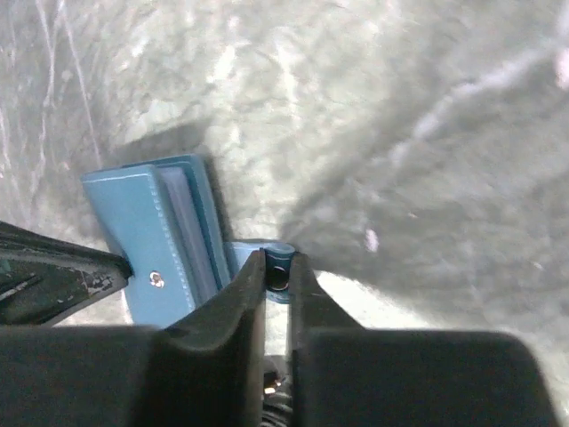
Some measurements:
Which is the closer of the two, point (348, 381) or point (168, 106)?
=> Of point (168, 106) and point (348, 381), the one nearer the lens is point (348, 381).
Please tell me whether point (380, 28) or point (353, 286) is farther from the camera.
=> Of the two, point (380, 28) and point (353, 286), the farther is point (353, 286).
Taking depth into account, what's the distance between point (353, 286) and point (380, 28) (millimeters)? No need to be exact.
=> As the crow flies, point (353, 286) to point (380, 28) is 89 millimeters.
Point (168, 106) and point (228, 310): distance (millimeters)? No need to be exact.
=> The estimated distance from point (228, 310) to point (168, 106) is 111 millimeters.
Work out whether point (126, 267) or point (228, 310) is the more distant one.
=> Comparing point (228, 310) and point (126, 267), the more distant object is point (126, 267).
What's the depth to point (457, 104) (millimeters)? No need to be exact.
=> The camera's distance to point (457, 104) comes out to 106 millimeters.
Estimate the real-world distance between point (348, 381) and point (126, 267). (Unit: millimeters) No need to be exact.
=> Straight-line distance, point (348, 381) to point (126, 267): 184 millimeters.
